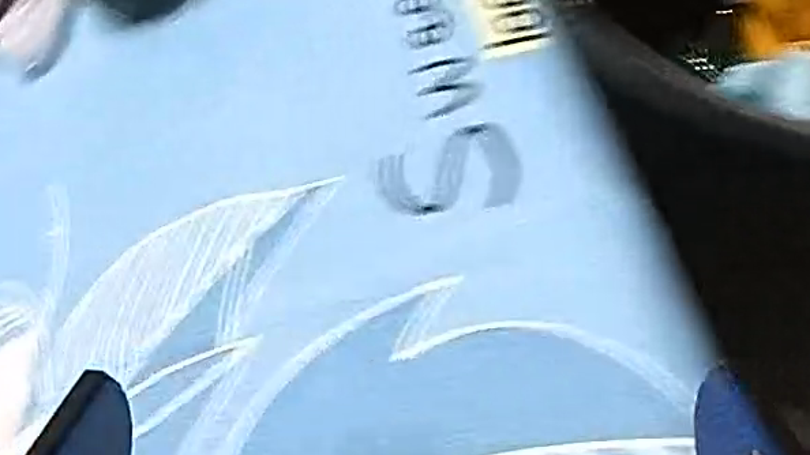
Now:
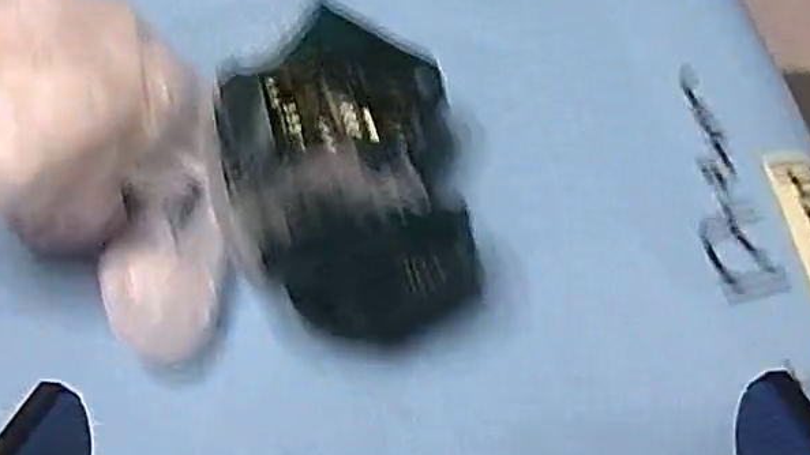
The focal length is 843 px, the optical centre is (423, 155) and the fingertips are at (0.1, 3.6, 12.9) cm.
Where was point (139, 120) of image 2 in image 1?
out of view
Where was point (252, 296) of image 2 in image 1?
[85, 14]
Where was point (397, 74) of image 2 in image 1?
out of view
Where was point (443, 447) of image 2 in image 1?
[179, 61]
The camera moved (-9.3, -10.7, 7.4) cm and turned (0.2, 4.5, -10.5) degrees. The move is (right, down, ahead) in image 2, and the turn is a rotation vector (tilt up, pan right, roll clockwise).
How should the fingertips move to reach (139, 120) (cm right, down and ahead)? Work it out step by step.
In image 1: out of view, so can't triangulate
Depth by eye ≈ 19.5 cm
Right of the camera ≈ -6.8 cm
Down from the camera ≈ -0.8 cm
From the fingertips = (right, down, depth) − fingertips = (-6.8, -0.8, 19.5) − (0.1, 3.6, 12.9) = (-6.9, -4.4, 6.6) cm
If I closed now, would that point be between the fingertips? no
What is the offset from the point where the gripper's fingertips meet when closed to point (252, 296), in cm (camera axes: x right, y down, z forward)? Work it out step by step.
In image 1: (85, 14)
Lens distortion: noticeable, but triangulation still works here
Without the rotation = (85, 14) rotated by (-0.2, -4.5, 10.5) degrees = (39, -55)
Shift in y = -55 − 296 = -351 px
Pixels from centre = -55 − 155 = -210 px
Depth = (focal length × move down − pixels from centre × move ahead) / shift = (843 × (-10.7) − (-210) × 7.4) / (-351) = (-9020.1 − (-1554)) / (-351) = -7466.1 / (-351) = 21.3 cm
Right of the camera = (x − centre x) × depth / focal length = (252 − 423) × 21.3 / 843 = -4.3 cm
Down from the camera = (y − centre y) × depth / focal length = (296 − 155) × 21.3 / 843 = 3.6 cm
From the fingertips = (right, down, depth) − fingertips = (-4.3, 3.6, 21.3) − (0.1, 3.6, 12.9) = (-4.4, 0.0, 8.4) cm
If I closed now, would that point be between the fingertips? no
